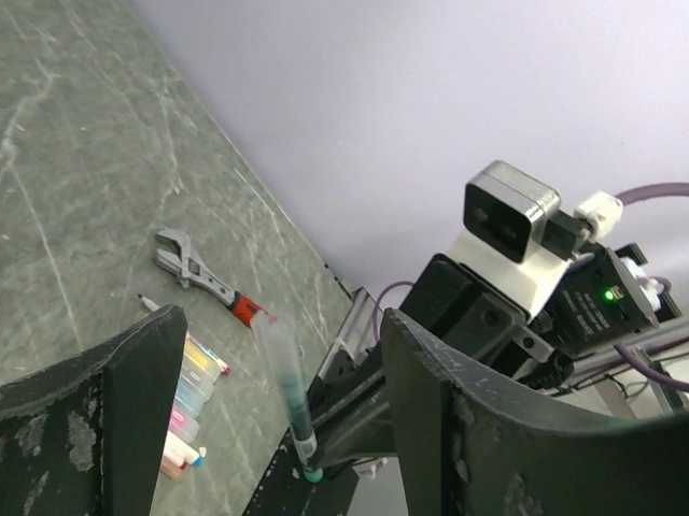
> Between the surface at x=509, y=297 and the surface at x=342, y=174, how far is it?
Straight line: 23.2 inches.
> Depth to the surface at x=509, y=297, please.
The surface at x=509, y=297 sits about 9.9 inches away.
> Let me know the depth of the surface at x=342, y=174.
31.9 inches.
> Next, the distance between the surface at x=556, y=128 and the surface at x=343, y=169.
Just about 12.8 inches.
